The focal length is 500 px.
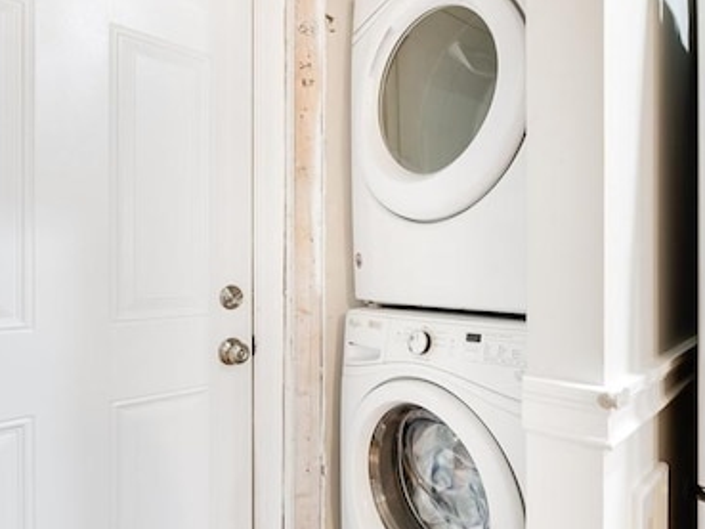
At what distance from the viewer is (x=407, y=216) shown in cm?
119

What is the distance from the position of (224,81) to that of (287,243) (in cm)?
42

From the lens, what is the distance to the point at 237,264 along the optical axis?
128cm

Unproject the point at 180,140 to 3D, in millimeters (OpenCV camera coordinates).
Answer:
(-373, -279, 1187)

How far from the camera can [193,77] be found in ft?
3.95

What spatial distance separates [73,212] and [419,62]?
86cm

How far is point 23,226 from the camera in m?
1.00

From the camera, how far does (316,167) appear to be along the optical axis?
138cm

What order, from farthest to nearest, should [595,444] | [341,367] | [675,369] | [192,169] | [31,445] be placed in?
[341,367] → [192,169] → [31,445] → [675,369] → [595,444]

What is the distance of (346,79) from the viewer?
4.81ft

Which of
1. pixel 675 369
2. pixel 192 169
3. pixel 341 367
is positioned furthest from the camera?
pixel 341 367

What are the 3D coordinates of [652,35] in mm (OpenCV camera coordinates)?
(499, -380, 759)

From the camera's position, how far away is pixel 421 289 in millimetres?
1185

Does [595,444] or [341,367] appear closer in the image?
[595,444]

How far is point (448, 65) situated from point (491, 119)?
30 centimetres

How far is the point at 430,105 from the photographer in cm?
126

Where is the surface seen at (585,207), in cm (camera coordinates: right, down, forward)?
(33, -8, 66)

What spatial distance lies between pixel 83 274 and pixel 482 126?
33.8 inches

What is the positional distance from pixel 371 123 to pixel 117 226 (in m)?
0.65

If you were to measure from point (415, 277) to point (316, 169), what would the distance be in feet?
1.39

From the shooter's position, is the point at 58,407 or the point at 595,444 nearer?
the point at 595,444

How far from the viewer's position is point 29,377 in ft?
3.32
